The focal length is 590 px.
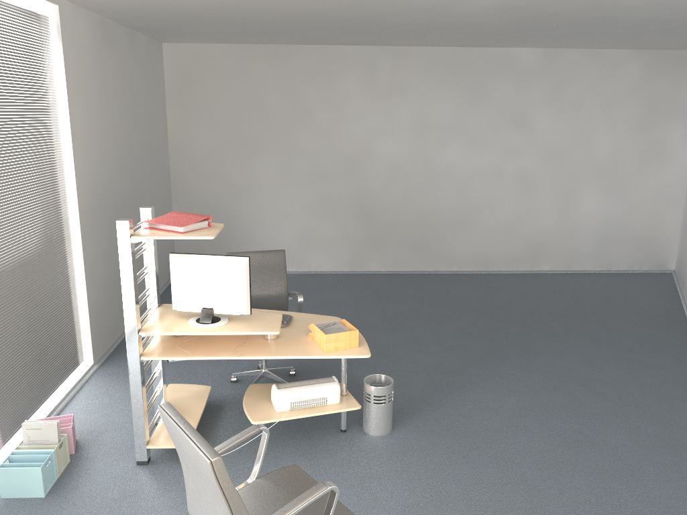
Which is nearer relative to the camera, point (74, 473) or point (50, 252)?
point (74, 473)

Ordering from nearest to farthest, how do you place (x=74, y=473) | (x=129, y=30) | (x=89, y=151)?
(x=74, y=473) → (x=89, y=151) → (x=129, y=30)

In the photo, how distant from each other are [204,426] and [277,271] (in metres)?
1.37

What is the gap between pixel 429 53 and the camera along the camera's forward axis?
7601mm

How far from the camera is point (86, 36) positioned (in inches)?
196

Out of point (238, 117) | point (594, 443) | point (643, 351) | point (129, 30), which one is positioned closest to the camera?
point (594, 443)

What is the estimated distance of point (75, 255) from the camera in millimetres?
4897

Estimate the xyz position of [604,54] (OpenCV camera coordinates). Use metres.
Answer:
(3.37, -2.63, 7.70)

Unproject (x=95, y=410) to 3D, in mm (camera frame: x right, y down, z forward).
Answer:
(-1843, 1140, 4424)

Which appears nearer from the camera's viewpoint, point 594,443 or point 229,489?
point 229,489

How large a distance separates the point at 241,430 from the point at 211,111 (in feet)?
15.6

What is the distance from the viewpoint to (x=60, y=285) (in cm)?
463

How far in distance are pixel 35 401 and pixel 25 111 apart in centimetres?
202

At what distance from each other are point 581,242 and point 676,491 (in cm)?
519

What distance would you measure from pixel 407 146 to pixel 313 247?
1854mm

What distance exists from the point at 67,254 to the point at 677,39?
670 cm

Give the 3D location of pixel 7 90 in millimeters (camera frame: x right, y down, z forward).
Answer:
(-2166, -1078, 3831)

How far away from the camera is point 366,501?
342 cm

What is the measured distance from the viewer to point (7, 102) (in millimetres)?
3841

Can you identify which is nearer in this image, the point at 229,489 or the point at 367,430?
the point at 229,489

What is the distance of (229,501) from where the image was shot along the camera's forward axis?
2062mm

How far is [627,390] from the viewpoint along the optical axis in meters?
4.82

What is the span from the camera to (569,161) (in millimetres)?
8014
